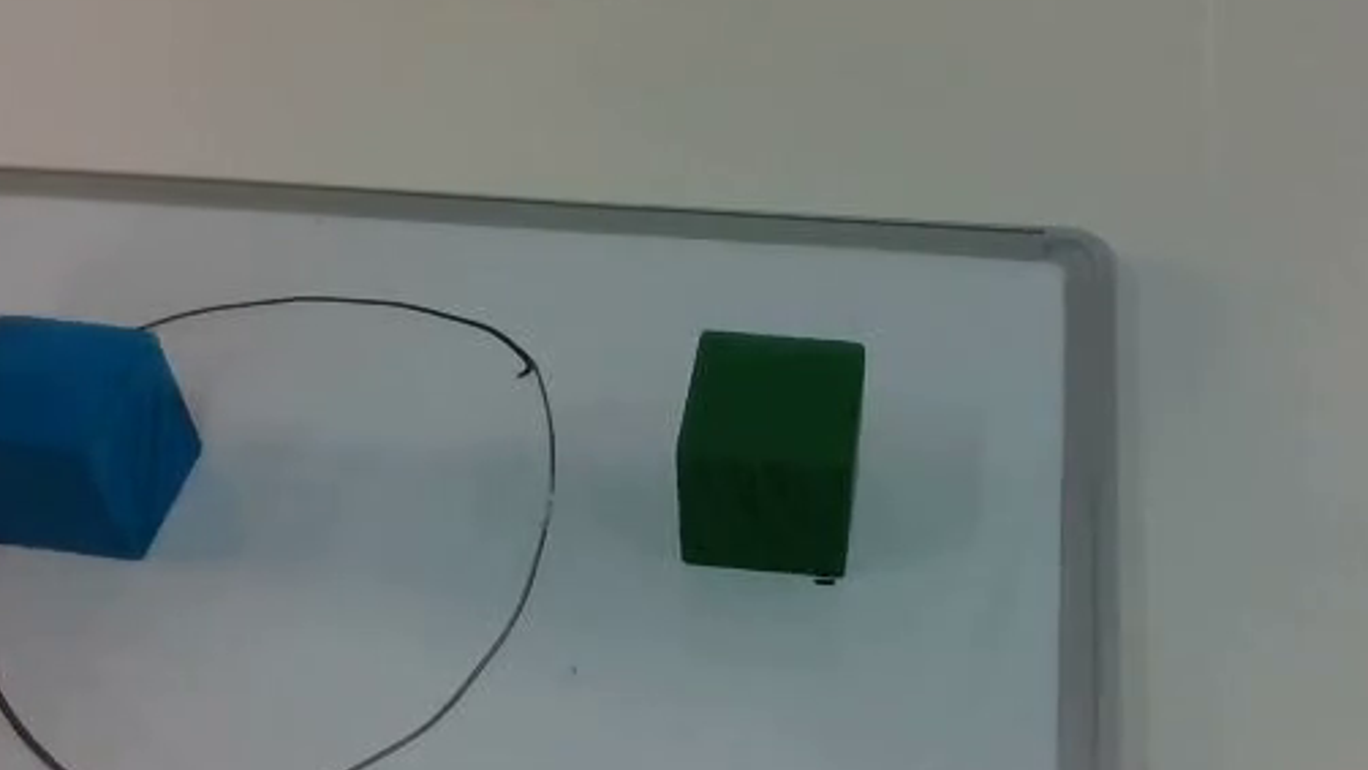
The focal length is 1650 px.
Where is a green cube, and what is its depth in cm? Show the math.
Location: (768, 453)
Edges: (756, 569), (779, 336)
Apparent span = √((779 − 756)² + (569 − 336)²) = 234 px
Physical span ≈ 6.8 cm
Distance = focal length × physical span ÷ apparent span = 1650 × 6.8 ÷ 234 = 47.9 cm
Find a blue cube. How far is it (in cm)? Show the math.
Location: (74, 433)
Edges: (36, 548), (59, 323)
Apparent span = √((59 − 36)² + (548 − 323)²) = 226 px
Physical span ≈ 6.5 cm
Distance = focal length × physical span ÷ apparent span = 1650 × 6.5 ÷ 226 = 47.5 cm
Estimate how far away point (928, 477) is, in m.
0.512
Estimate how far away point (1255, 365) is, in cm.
54.8
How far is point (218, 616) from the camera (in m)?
0.479
